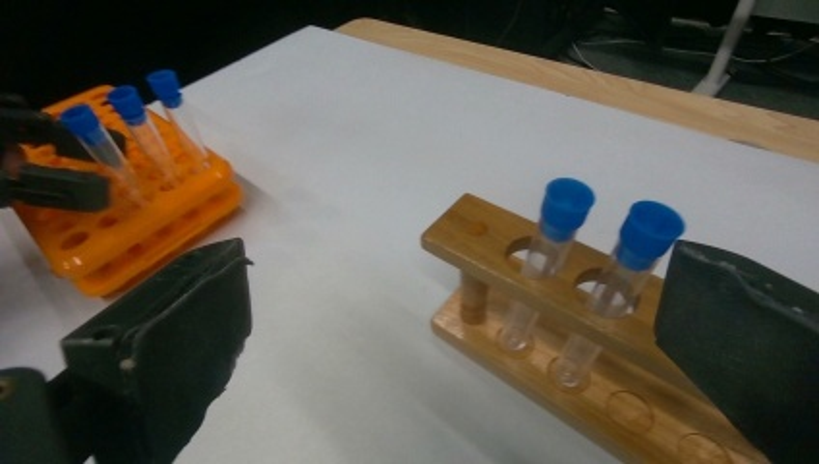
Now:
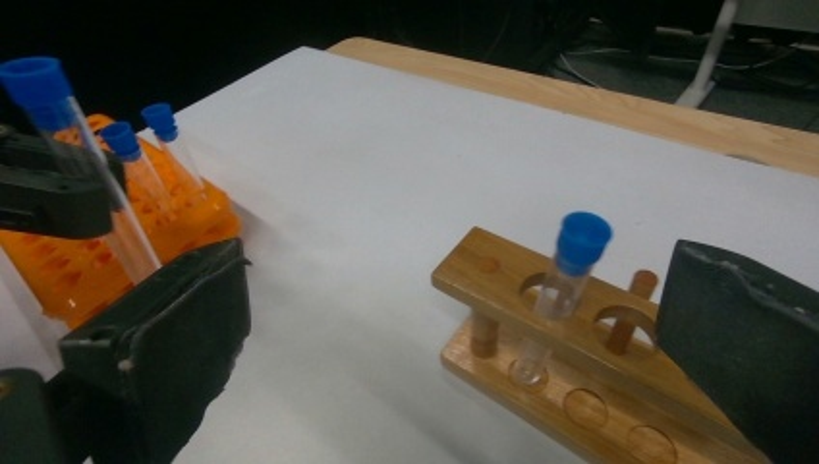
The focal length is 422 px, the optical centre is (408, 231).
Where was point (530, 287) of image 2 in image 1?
[516, 251]
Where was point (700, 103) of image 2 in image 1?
[713, 97]
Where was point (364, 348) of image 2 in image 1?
[357, 315]
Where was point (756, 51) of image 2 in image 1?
[774, 44]
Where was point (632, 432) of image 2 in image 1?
[613, 397]
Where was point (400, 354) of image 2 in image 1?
[393, 321]
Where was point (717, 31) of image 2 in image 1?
[734, 24]
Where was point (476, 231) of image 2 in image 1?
[467, 197]
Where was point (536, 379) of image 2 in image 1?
[522, 346]
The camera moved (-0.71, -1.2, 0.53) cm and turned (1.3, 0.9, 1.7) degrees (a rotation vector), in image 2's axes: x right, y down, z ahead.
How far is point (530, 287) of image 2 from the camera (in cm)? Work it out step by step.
Match in image 1: (516, 251)
Lens distortion: small
With the camera's turn undone = (516, 251) rotated by (-1.3, -0.9, -1.7) degrees = (510, 257)
Shift in y = 257 - 287 = -30 px
Pixels from centre = 257 - 231 = 26 px
Depth = (focal length * move down - pixels from centre * move ahead) / shift = (422 * (-1.2) - 26 * 0.53) / (-30) = (-506.4 - 13.78) / (-30) = -520.18 / (-30) = 17.3 cm
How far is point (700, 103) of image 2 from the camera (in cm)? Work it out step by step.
Match in image 1: (713, 97)
Lens distortion: small
With the camera's turn undone = (713, 97) rotated by (-1.3, -0.9, -1.7) degrees = (697, 100)
Shift in x = 697 - 700 = -3 px, too small to triangulate
Depth by eye: about 145.2 cm
